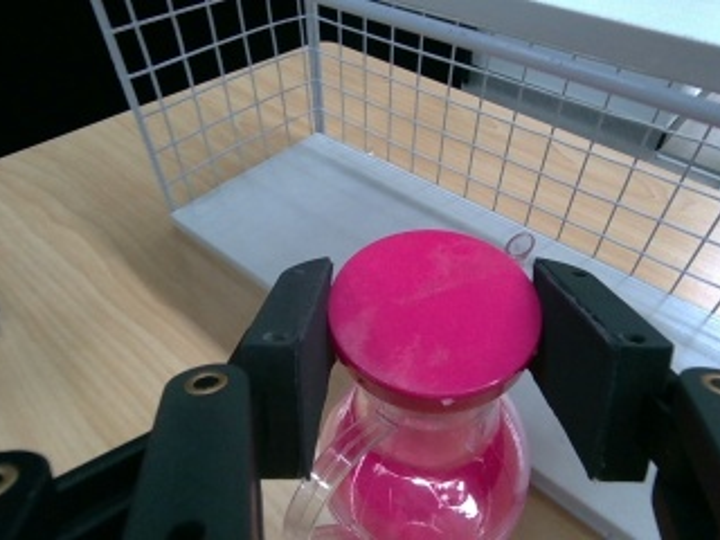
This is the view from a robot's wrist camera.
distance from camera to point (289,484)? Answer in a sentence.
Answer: By my estimate, point (289,484) is 0.231 meters from the camera.
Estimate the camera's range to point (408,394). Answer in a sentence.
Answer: Point (408,394) appears at a camera distance of 0.075 meters.
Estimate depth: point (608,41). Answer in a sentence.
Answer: Point (608,41) lies at roughly 0.110 meters from the camera.
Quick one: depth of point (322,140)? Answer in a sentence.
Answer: Point (322,140) appears at a camera distance of 0.427 meters.
